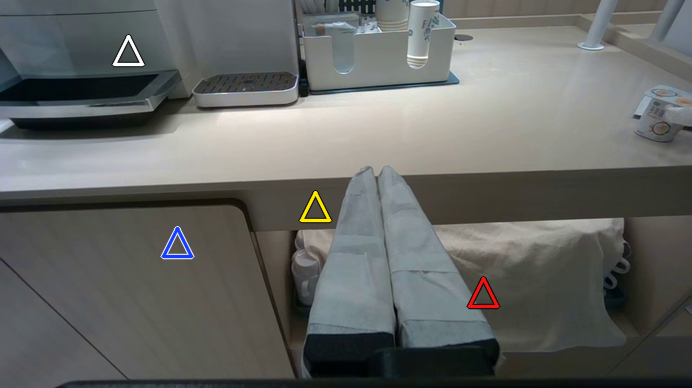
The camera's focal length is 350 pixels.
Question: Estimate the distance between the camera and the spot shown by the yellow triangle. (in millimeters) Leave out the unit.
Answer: 509

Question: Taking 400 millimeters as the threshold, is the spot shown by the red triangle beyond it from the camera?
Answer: yes

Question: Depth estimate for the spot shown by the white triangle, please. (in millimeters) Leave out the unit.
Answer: 617

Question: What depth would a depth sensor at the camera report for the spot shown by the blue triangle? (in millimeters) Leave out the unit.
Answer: 545

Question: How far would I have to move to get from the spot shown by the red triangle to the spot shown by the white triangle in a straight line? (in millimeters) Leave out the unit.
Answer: 864

